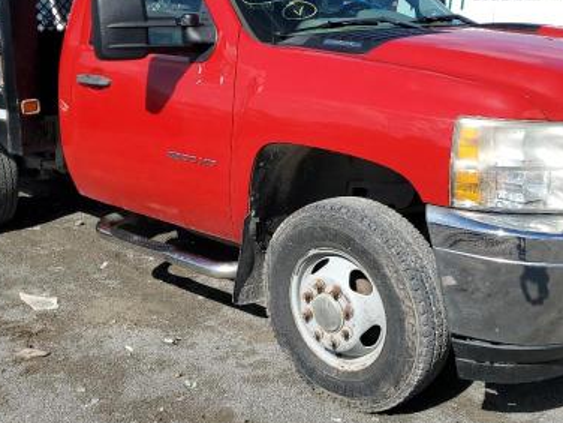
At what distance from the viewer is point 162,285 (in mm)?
4818

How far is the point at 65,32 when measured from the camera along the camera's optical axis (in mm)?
4585

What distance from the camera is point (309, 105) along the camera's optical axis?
3205 millimetres

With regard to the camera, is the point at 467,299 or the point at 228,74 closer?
the point at 467,299

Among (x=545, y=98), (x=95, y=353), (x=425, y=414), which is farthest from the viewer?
(x=95, y=353)

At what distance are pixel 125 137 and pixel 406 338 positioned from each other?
6.26ft

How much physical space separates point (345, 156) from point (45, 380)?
5.68 feet

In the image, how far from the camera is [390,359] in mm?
3147

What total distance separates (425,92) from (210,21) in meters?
1.27

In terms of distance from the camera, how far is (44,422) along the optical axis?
337 centimetres

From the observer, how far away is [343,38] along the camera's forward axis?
343cm

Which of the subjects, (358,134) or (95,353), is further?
(95,353)

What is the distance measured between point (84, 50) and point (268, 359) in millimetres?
1945

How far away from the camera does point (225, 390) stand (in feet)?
11.8

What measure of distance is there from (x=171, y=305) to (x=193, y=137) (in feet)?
3.98

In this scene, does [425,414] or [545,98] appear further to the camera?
[425,414]

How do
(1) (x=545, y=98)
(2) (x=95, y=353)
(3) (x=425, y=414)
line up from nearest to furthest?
(1) (x=545, y=98)
(3) (x=425, y=414)
(2) (x=95, y=353)

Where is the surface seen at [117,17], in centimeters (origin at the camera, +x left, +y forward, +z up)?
(73, 347, 87)

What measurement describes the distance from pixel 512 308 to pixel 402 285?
0.43 metres

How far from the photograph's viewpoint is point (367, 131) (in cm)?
301

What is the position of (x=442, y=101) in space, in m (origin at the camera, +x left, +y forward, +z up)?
(-0.59, 2.82, 0.40)

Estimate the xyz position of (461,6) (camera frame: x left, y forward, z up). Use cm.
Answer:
(-272, 1159, 307)

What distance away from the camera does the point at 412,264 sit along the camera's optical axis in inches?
117
